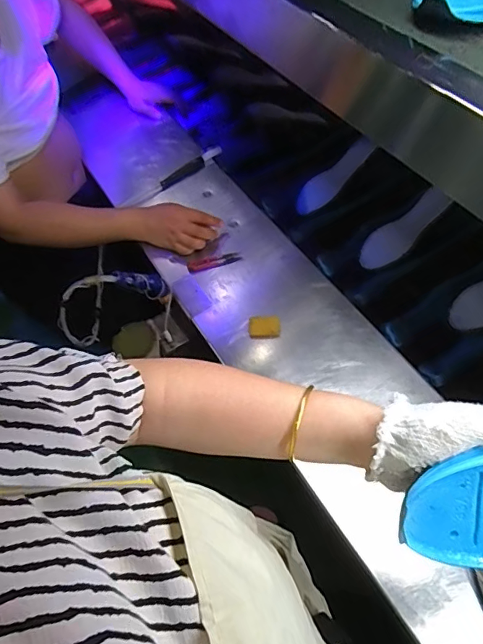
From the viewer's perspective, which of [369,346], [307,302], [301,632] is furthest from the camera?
[307,302]

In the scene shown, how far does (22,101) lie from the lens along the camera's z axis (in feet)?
3.023

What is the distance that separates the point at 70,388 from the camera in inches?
12.11

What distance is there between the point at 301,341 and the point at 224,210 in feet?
1.170

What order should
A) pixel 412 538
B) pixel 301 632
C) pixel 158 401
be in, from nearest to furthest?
pixel 301 632, pixel 412 538, pixel 158 401

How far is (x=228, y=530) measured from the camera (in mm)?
287

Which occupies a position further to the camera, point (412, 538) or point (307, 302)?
point (307, 302)

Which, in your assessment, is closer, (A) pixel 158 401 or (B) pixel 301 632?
(B) pixel 301 632

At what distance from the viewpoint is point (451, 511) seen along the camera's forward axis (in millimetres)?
322

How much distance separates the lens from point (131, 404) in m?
0.356

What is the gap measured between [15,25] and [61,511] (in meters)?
0.967

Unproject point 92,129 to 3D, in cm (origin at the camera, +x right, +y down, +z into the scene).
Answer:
(-42.0, -54.4, 132.8)

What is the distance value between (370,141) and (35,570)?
97.6cm

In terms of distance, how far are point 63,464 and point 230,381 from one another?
152mm

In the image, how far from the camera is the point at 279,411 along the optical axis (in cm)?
35.7

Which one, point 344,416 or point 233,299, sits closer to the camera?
point 344,416

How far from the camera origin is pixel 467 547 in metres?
0.326

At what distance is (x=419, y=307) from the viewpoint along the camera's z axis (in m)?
0.857

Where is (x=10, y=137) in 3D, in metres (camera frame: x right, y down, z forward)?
(-0.449, -0.361, 0.914)

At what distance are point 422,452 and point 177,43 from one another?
1.329 m

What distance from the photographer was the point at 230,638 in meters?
0.233

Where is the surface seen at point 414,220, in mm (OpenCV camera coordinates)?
(328, -193, 899)

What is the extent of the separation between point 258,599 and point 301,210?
0.840 meters
